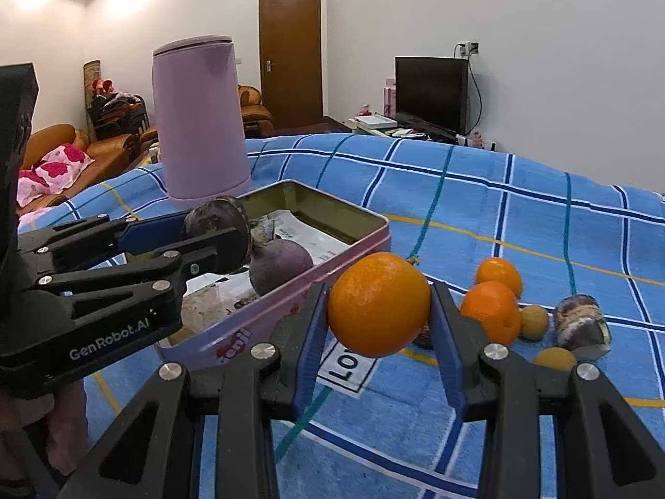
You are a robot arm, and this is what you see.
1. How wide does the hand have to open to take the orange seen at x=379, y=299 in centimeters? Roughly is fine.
Maybe 3 cm.
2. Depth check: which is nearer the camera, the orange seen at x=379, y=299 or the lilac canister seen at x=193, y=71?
That's the orange.
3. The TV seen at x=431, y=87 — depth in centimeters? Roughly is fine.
About 187 cm.
